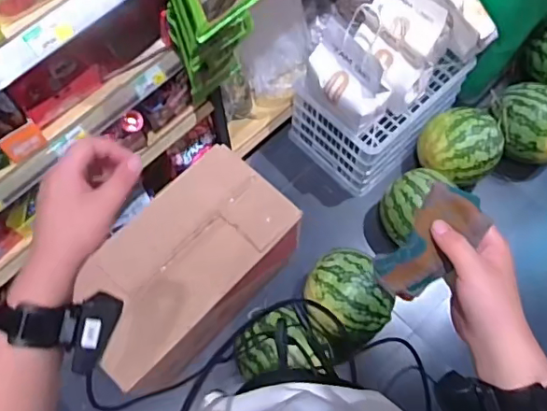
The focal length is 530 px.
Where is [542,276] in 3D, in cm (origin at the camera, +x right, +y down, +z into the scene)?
(95.2, 25.2, 187.8)

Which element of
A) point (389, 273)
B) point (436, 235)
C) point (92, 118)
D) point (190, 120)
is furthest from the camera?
point (190, 120)

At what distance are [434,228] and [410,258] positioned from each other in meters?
0.043

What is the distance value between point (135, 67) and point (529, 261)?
1.519 metres

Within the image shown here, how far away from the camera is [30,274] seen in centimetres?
45.8

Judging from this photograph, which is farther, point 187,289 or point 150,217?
point 150,217

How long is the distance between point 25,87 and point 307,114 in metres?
0.934

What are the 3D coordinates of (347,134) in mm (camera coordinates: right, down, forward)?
(226, -217, 1618)

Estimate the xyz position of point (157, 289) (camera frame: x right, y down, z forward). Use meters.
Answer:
(-0.307, 0.221, 1.405)

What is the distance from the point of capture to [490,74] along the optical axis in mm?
1960

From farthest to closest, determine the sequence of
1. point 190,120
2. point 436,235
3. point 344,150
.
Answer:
point 344,150 → point 190,120 → point 436,235

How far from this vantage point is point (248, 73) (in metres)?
1.706

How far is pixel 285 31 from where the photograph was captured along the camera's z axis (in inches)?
66.11

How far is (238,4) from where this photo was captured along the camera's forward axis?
0.933 metres

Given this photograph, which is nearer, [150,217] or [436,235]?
[436,235]

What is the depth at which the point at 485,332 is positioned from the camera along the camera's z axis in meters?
0.469

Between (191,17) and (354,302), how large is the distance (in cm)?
90.2

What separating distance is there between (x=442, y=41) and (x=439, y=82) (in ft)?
0.490

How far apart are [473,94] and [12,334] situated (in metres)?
1.880

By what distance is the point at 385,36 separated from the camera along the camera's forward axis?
1488 mm

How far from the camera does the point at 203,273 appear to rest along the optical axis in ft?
4.672

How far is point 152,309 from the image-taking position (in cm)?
139.0

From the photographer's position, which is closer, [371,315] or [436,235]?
[436,235]
